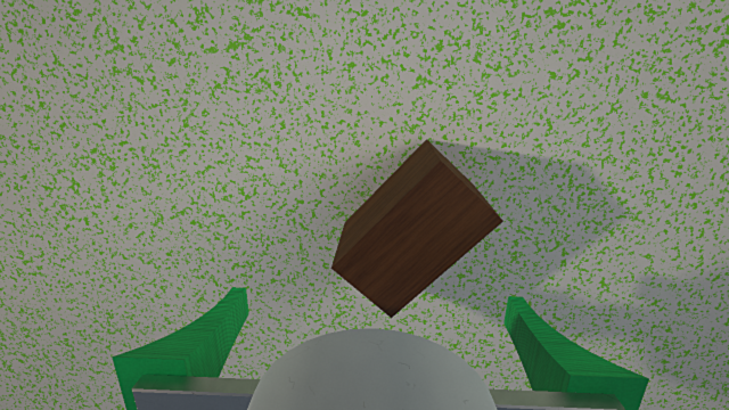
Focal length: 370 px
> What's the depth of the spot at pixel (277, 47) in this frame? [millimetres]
around 175mm
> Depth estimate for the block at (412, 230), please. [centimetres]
around 14.6cm
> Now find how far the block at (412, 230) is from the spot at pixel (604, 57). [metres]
around 0.121m
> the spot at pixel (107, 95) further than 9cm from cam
yes
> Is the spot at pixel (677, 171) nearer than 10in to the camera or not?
yes
